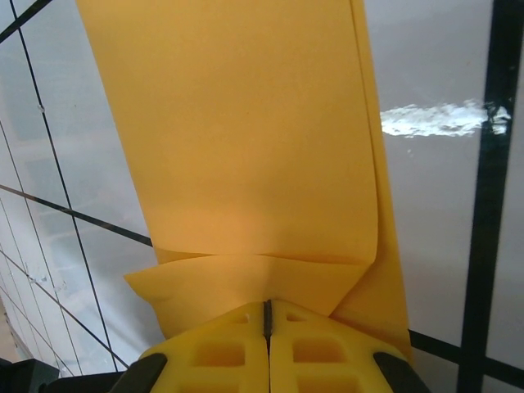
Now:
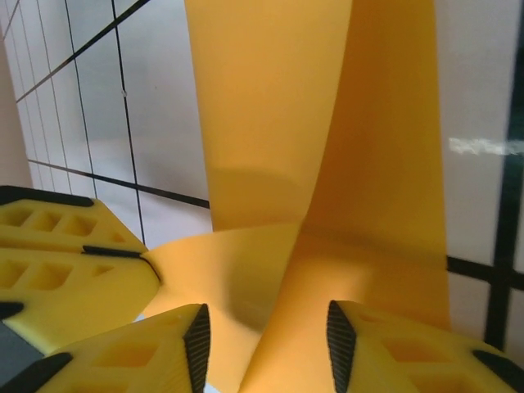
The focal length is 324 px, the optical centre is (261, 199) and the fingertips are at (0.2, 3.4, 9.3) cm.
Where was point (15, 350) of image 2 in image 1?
out of view
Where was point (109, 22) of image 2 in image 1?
[10, 22]
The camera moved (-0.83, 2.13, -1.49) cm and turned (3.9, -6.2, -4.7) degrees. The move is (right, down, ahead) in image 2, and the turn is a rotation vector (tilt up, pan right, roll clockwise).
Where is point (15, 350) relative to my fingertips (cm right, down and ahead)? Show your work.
Match in image 1: out of view, so can't triangulate
Depth by eye ~ 9.4 cm
Right of the camera = (x - centre x) * depth / focal length = (15 - 261) * 9.4 / 324 = -7.1 cm
Down from the camera = (y - centre y) * depth / focal length = (350 - 199) * 9.4 / 324 = 4.4 cm
Offset = (right, down, depth) - fingertips = (-7.1, 4.4, 9.4) - (0.2, 3.4, 9.3) = (-7.3, 1.0, 0.1) cm
Between the fingers? no
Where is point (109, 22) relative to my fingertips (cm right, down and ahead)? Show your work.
Match in image 1: (10, 22)
Lens distortion: small
Without the rotation = (10, 22) rotated by (-3.9, 6.2, 4.7) degrees = (82, 44)
Shift in x = 82 - 109 = -27 px
Pixels from centre = 82 - 261 = -179 px
Depth = (focal length * move right - pixels from centre * move ahead) / shift = (324 * (-0.83) - (-179) * (-1.49)) / (-27) = (-268.92 - 266.71) / (-27) = -535.63 / (-27) = 19.8 cm
Right of the camera ~ -9.5 cm
Down from the camera ~ -10.9 cm
Offset = (right, down, depth) - fingertips = (-9.5, -10.9, 19.8) - (0.2, 3.4, 9.3) = (-9.7, -14.3, 10.5) cm
Between the fingers? no
